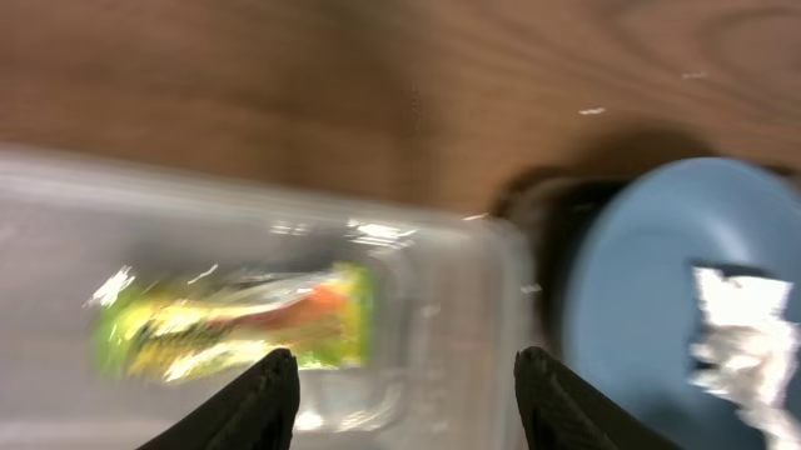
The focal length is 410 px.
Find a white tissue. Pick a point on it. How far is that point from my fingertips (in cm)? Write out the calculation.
Where the fingertips would meet: at (399, 369), depth ≈ 9.5 cm
White tissue: at (746, 345), depth ≈ 26.8 cm
Forward = object depth - fingertip depth = 26.8 - 9.5 = 17.3 cm
Right of the fingertips ≈ 22.9 cm
Down from the fingertips ≈ 4.6 cm
Total distance = √(forward² + right² + down²) = √(17.3² + 22.9² + 4.6²) = 29.1 cm
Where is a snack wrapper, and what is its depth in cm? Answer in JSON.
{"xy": [188, 329], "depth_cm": 18.8}
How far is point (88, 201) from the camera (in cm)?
21.0
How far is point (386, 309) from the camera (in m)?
0.243
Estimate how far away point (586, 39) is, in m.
0.284
